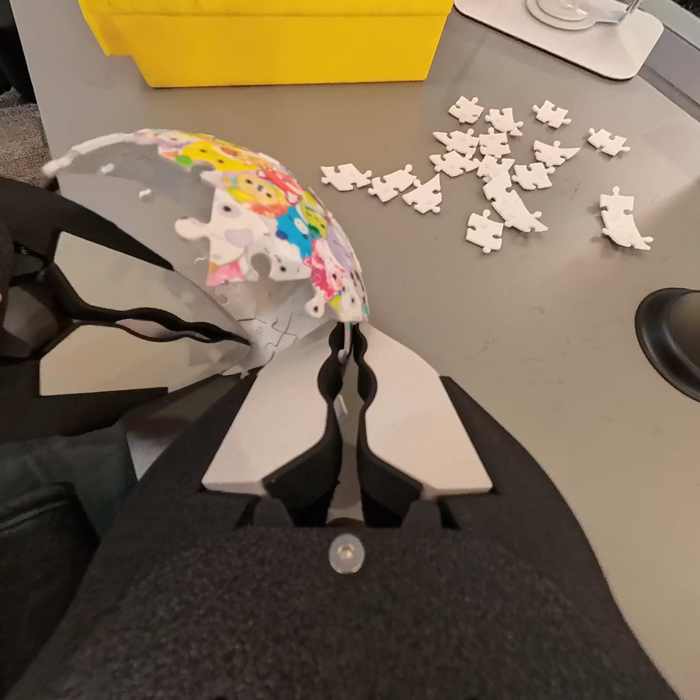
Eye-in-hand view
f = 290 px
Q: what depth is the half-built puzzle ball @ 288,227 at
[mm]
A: 77 millimetres
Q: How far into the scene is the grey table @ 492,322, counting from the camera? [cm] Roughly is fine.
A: 21 centimetres
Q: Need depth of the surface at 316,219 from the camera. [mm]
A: 90 millimetres
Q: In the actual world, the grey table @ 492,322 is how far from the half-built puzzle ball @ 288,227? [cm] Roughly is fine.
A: 17 centimetres
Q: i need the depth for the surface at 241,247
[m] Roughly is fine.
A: 0.07 metres
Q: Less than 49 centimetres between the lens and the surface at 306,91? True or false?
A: true
